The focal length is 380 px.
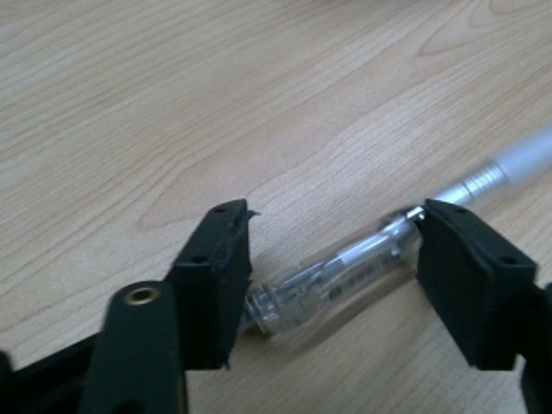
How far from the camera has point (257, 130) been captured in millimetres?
138

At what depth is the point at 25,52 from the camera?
0.546ft

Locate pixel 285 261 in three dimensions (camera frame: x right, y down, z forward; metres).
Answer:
(0.003, 0.016, 0.112)

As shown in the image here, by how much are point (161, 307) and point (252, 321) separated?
0.106 ft

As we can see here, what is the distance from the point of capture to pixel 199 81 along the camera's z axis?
152mm

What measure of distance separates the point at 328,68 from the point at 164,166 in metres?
0.076

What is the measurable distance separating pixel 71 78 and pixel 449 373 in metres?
0.172

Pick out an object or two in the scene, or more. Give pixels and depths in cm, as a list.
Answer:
- pen (338, 273): 9.1 cm

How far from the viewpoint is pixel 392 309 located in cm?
10.3

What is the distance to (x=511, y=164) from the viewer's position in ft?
0.396

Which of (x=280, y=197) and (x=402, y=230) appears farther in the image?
(x=280, y=197)

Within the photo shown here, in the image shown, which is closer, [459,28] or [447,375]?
[447,375]

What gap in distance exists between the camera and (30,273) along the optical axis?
0.116 m

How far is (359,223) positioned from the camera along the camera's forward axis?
0.383 feet

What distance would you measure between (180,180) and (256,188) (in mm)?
26

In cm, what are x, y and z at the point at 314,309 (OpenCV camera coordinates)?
(1.0, 2.6, 9.4)

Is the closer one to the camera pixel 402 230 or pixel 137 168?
pixel 402 230

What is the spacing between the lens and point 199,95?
5.83 inches
